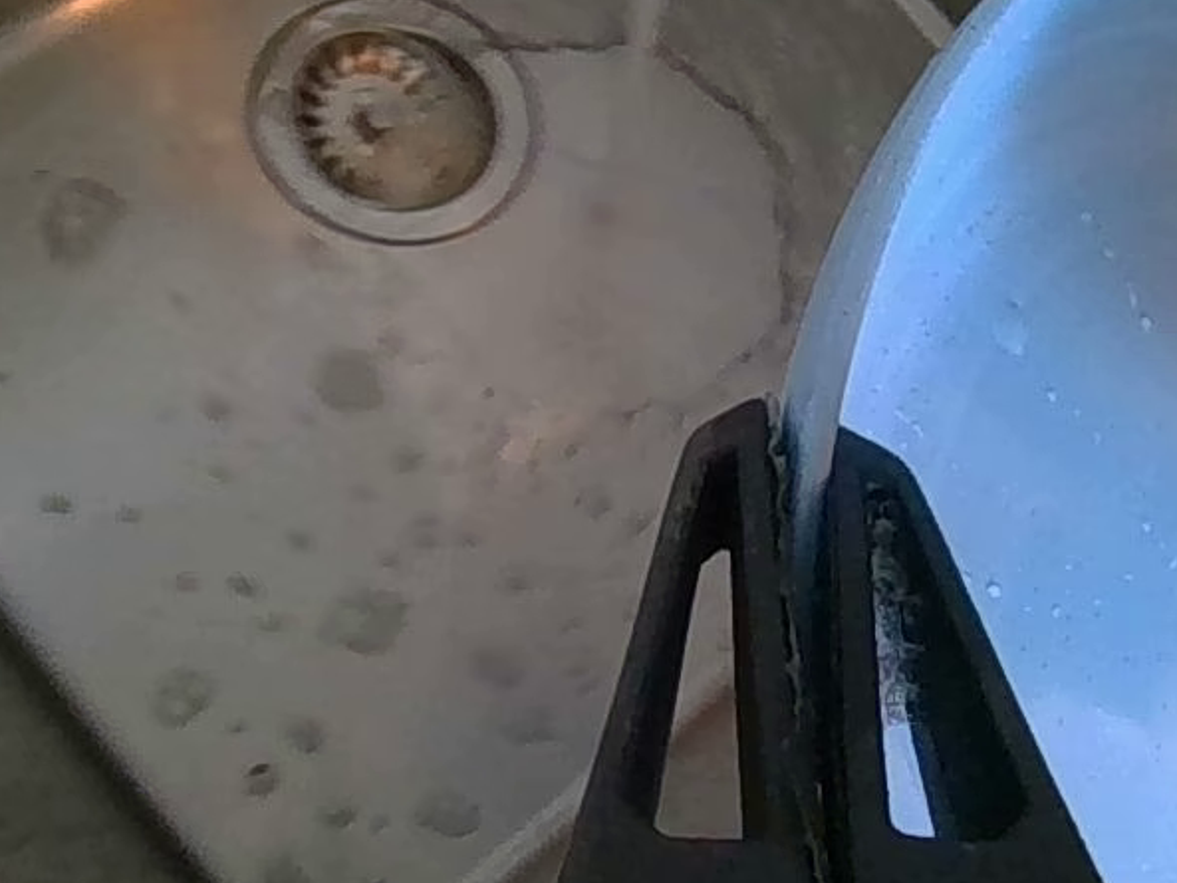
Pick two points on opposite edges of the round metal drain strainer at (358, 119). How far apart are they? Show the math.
Physical span ≈ 11.3 cm
Edge pixels: (251, 119), (528, 119)
Span in the image = 528 − 251 = 277 px
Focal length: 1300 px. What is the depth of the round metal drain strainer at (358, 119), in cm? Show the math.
Depth = focal length × physical span ÷ span in the image = 1300 × 11.3 ÷ 277 = 53.0 cm
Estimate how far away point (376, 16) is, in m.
0.538
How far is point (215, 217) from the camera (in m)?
0.498
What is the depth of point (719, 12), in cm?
58.4
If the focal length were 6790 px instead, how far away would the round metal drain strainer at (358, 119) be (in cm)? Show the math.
Depth = focal length × physical span ÷ span in the image = 6790 × 11.3 ÷ 277 = 277.0 cm
